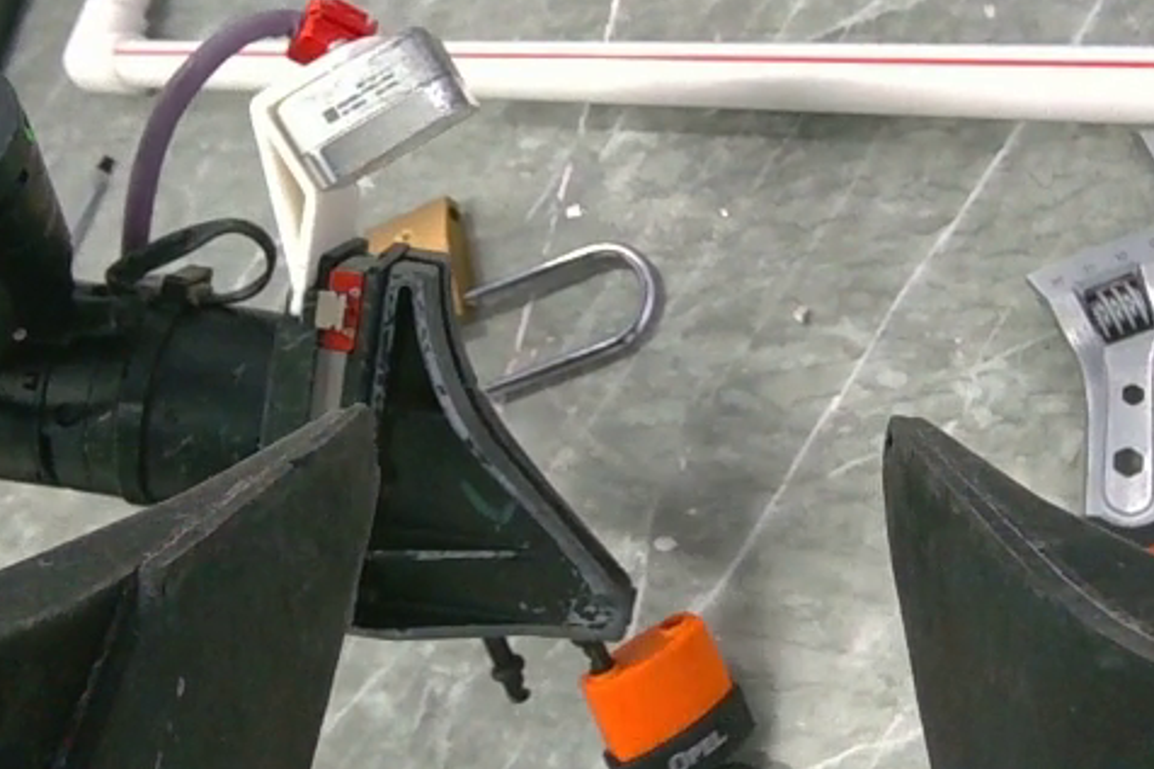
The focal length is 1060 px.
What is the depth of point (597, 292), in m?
0.418
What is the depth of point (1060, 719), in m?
0.082
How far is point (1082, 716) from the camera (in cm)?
7.8
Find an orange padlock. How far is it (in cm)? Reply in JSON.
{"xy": [663, 697], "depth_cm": 31.4}
